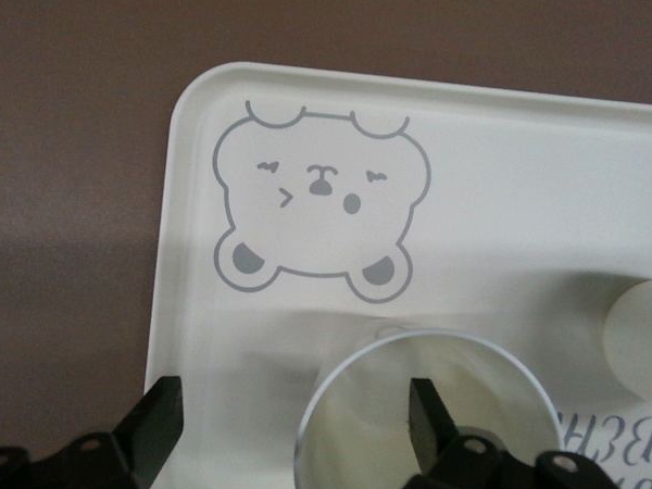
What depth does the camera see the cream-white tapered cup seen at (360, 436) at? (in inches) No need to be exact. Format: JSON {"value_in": 8}
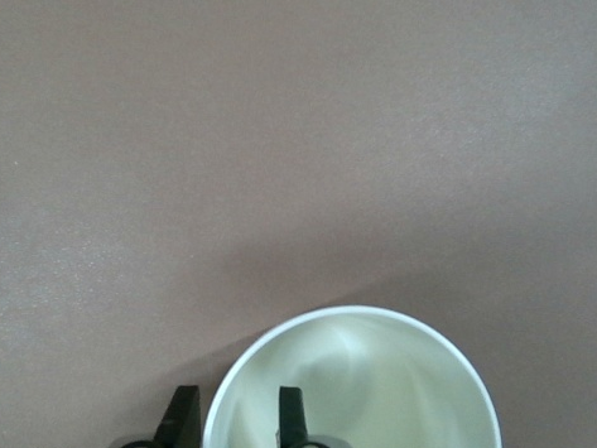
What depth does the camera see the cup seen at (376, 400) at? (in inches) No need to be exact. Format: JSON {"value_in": 7}
